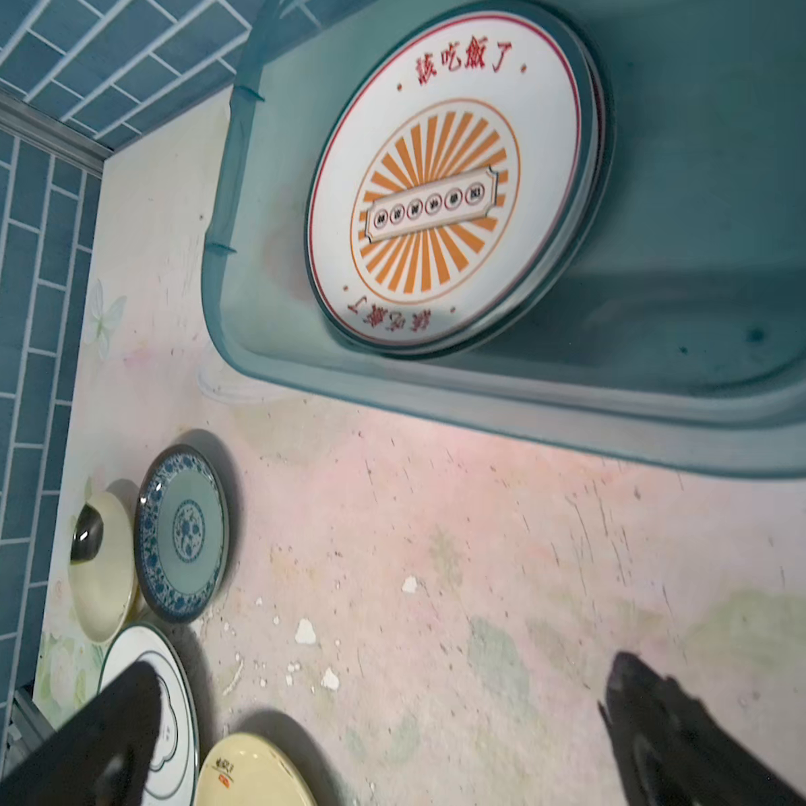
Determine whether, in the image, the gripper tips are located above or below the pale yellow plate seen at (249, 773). above
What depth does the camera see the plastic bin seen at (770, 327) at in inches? 7.7
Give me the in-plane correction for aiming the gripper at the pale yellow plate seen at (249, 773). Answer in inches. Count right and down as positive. (-3.7, +11.9)
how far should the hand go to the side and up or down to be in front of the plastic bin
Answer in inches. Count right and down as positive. (+6.8, -1.3)
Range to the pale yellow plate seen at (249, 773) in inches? 13.9
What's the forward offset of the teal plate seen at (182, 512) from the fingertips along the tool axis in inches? 11.4
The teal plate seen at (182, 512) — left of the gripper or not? yep
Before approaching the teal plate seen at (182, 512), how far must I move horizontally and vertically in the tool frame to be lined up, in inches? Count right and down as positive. (-7.2, +7.3)
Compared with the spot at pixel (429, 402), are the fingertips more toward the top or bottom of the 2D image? bottom
